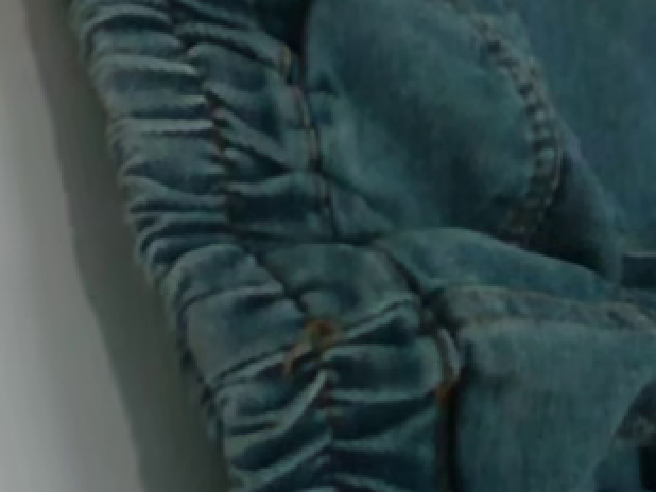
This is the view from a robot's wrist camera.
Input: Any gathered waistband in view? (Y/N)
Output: Y
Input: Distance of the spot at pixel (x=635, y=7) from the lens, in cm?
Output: around 36.8 centimetres
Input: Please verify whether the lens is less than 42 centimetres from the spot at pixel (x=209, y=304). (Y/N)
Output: Y
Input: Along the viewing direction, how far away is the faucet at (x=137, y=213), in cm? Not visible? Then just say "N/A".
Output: N/A
